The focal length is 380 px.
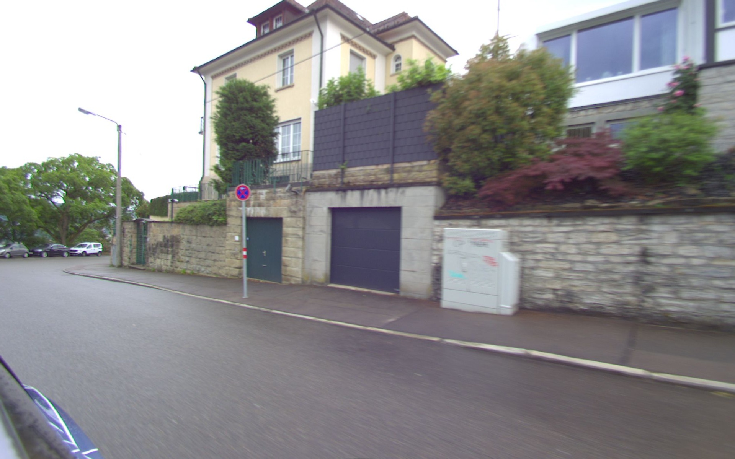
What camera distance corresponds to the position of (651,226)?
6.35 meters

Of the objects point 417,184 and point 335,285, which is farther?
point 335,285

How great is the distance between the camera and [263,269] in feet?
43.5

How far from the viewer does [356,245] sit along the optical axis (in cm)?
1072

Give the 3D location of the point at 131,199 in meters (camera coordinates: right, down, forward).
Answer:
(-34.76, -4.23, 57.67)

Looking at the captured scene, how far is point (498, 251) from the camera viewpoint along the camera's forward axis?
7316mm

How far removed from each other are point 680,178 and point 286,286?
965cm

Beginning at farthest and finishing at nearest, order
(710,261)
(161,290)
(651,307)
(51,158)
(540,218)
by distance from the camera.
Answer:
(51,158)
(161,290)
(540,218)
(651,307)
(710,261)

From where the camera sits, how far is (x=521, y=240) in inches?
302

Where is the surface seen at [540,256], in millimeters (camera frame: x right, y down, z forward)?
(3473, 539, 7421)

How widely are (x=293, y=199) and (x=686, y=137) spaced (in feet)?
30.8

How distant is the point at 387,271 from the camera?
10.0m

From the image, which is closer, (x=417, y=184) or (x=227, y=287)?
(x=417, y=184)

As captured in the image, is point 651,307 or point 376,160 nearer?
point 651,307

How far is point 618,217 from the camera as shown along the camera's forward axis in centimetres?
666

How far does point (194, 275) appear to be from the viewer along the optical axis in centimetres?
1571

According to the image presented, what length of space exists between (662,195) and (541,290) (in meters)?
2.53

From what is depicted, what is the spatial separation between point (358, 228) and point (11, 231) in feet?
171

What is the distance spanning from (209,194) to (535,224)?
2155 cm

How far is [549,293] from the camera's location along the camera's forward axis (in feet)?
24.0

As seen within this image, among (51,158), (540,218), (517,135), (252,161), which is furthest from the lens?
(51,158)

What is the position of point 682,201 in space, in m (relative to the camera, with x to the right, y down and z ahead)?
(5.28, -0.43, 6.29)

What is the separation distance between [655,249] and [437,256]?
399cm
